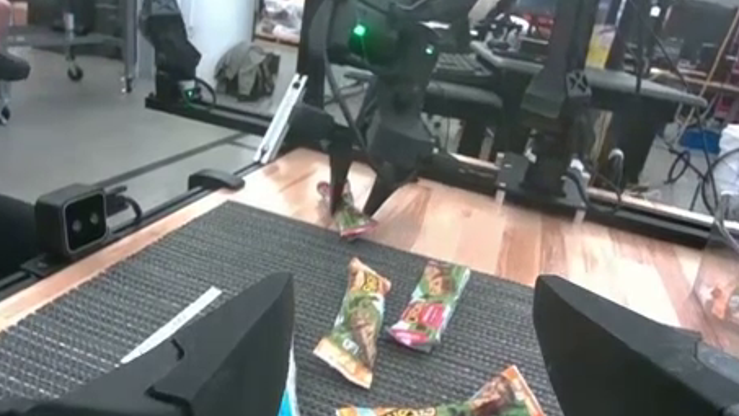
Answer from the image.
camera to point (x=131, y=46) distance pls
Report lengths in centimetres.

430.9cm.

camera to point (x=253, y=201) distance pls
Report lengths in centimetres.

60.8cm.

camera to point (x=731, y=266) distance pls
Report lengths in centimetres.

49.3cm.

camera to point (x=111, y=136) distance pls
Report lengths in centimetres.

317.4cm.

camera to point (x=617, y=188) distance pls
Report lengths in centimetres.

80.9cm.

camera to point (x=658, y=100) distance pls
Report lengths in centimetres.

121.6cm.

